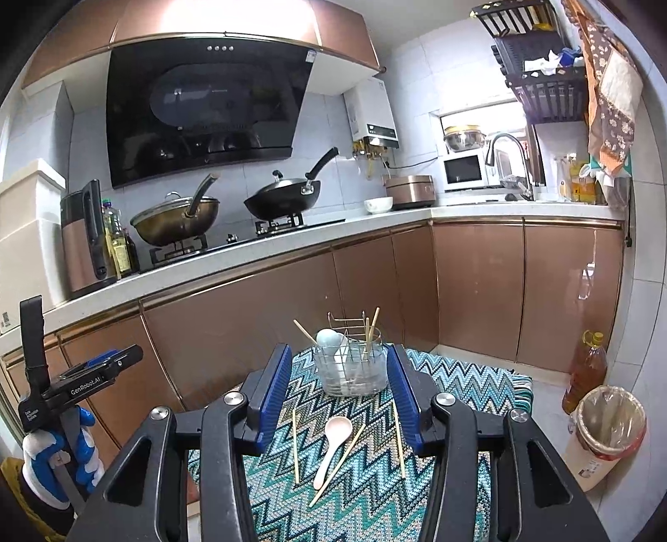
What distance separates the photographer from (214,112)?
763 mm

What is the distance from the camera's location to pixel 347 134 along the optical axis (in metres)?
1.523

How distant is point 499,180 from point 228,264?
146.1 cm

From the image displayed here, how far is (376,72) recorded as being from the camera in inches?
44.72

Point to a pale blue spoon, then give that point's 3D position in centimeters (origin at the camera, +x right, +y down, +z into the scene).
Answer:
(327,340), at (-1.1, 13.2, 47.8)

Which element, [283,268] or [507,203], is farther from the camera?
[507,203]

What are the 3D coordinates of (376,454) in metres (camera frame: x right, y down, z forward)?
(0.069, 0.296, 0.336)

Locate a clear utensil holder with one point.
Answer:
(352, 369)

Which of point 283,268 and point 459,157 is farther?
point 459,157

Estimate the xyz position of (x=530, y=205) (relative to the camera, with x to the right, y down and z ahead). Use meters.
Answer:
(0.748, -0.263, 0.746)

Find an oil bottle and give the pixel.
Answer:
(586,371)

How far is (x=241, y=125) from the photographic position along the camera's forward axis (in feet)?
3.049

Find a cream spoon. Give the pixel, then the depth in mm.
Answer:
[331,446], 361 mm

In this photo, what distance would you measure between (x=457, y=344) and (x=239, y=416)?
134.7cm

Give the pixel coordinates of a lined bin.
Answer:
(605, 434)

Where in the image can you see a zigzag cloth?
(367, 492)

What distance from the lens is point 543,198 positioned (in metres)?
1.062

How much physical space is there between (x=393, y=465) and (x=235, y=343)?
18.67 inches

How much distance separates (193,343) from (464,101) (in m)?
1.884

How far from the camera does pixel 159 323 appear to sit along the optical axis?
486 mm

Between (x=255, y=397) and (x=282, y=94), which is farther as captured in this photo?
(x=282, y=94)

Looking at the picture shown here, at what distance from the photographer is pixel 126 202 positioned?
0.812 meters

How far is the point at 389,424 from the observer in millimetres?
399
